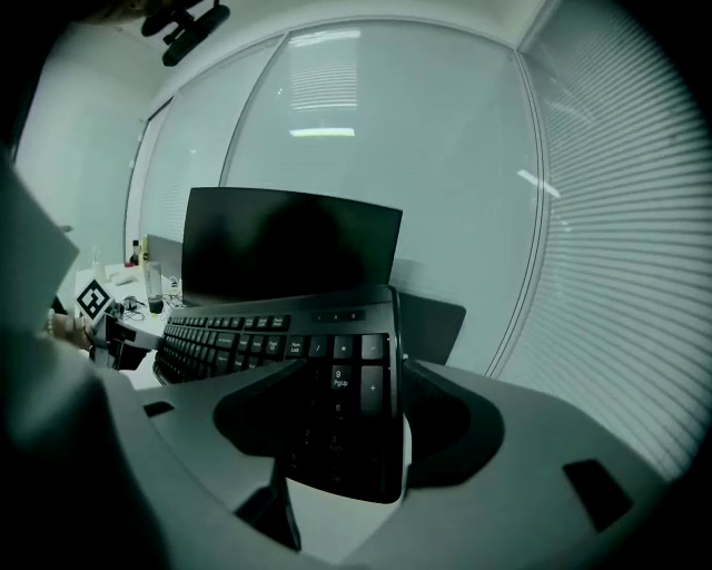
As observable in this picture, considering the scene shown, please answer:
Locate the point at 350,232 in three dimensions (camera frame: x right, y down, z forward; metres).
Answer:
(-0.011, -0.114, 0.384)

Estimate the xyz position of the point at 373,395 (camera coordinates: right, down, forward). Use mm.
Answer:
(10, 62, 81)

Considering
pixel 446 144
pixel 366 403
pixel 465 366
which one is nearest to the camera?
pixel 366 403

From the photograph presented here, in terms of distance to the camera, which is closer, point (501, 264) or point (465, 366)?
point (501, 264)

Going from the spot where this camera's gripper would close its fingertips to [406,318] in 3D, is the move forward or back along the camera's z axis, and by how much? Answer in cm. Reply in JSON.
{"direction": "forward", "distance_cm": 37.6}

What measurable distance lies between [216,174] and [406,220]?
867 mm

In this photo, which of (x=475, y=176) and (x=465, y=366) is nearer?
(x=475, y=176)

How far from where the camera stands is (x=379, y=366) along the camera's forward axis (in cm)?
8.9

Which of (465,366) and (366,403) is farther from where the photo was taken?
(465,366)

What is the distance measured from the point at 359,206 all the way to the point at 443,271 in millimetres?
324

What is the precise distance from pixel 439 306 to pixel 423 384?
44.6 cm

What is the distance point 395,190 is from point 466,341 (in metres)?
0.557

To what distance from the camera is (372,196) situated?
1.621 ft

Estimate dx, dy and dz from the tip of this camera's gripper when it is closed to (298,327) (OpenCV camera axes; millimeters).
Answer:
(-32, -21, 2)

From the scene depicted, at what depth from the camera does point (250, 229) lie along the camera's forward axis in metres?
0.374

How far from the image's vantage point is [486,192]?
420mm

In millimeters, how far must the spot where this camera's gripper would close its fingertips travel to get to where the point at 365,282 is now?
303

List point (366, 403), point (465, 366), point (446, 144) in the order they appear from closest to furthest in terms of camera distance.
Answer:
point (366, 403) < point (446, 144) < point (465, 366)

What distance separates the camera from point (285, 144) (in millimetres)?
511

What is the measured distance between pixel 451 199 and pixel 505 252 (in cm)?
24.9

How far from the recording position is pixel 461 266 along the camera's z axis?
0.479 meters

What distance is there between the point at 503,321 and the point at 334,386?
65.8 centimetres

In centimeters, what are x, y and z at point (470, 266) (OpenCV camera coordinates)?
(36.2, -4.5, 47.2)

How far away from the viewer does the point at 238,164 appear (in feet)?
1.836

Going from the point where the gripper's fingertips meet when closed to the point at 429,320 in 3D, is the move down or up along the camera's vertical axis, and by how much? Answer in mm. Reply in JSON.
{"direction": "down", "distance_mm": 64}

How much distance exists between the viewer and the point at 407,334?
1.609 ft

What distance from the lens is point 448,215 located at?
46.1 centimetres
